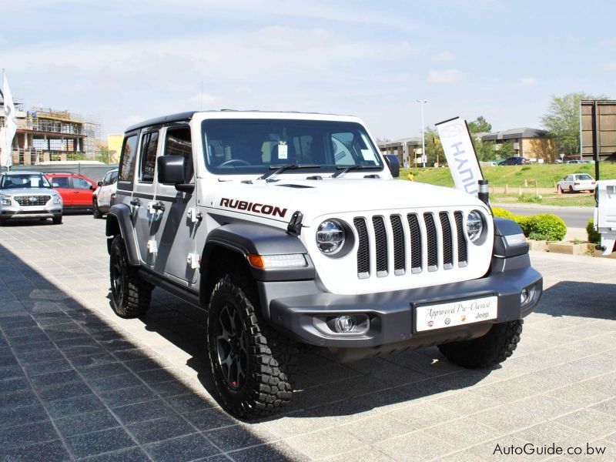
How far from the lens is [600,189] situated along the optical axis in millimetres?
5992

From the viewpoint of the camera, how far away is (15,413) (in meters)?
4.28

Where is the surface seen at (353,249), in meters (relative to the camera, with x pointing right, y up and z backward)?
(0.26, -0.11, -3.81)

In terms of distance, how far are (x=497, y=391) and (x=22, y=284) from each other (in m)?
7.23

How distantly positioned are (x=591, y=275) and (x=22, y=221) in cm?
1846

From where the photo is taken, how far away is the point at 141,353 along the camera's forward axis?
18.7 ft

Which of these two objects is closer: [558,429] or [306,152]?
[558,429]

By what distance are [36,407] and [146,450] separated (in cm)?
115

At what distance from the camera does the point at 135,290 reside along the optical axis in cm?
675

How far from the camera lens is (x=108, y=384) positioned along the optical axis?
482 cm

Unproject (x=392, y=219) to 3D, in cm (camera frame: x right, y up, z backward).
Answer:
(51, 7, -395)

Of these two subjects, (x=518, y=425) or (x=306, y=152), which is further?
(x=306, y=152)

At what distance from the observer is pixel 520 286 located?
13.6 feet

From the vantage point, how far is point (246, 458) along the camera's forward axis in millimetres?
3537

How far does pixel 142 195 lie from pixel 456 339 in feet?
11.5

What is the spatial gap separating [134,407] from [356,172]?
97.9 inches

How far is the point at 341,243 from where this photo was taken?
386 centimetres

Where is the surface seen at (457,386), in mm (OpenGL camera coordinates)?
(1072, -1110, -4688)

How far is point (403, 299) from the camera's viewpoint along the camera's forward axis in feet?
12.3

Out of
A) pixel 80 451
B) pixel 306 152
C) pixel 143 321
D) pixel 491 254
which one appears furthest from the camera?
pixel 143 321

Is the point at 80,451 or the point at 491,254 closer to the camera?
the point at 80,451

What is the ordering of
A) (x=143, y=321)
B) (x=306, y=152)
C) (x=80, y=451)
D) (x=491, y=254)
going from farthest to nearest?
(x=143, y=321) → (x=306, y=152) → (x=491, y=254) → (x=80, y=451)

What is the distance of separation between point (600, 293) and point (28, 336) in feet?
21.2
